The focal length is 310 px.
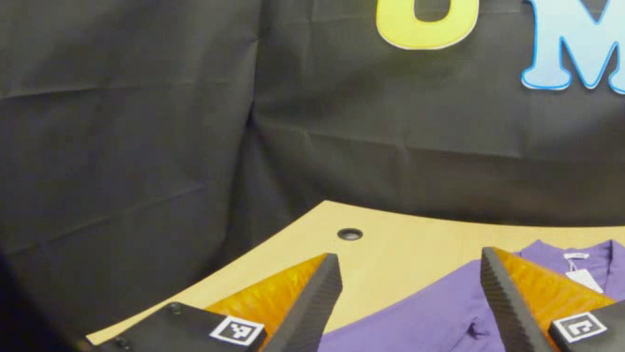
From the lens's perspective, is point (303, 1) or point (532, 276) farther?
point (303, 1)

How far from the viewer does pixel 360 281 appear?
1.699 ft

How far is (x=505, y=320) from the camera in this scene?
0.283ft

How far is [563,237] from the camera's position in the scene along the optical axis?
0.51 meters

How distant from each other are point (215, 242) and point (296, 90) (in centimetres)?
73.4

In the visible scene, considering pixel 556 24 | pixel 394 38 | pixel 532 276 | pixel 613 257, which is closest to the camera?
pixel 532 276

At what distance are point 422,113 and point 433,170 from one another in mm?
182

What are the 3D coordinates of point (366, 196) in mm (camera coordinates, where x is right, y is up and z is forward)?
(167, -74, 929)

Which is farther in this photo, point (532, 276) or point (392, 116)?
point (392, 116)

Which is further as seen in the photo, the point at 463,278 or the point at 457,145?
the point at 457,145

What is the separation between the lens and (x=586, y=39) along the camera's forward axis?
1.342 feet

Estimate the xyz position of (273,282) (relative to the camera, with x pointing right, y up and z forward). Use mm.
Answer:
(-21, -54, 129)

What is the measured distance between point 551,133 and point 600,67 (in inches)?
9.33

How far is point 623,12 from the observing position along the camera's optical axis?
1.011 feet

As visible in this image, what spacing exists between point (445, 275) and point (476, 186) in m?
0.34

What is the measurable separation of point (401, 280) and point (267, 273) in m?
0.25

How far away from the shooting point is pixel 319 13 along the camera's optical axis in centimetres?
91.2

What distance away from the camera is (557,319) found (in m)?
0.06

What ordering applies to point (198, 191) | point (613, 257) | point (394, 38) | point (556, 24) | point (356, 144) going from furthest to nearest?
point (198, 191) > point (356, 144) > point (394, 38) > point (556, 24) > point (613, 257)

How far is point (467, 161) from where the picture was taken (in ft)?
2.30

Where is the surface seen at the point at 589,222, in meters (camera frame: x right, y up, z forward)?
(0.712, -0.197, 0.547)

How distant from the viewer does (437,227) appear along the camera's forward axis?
0.67 metres

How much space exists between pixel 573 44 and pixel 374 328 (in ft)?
2.62
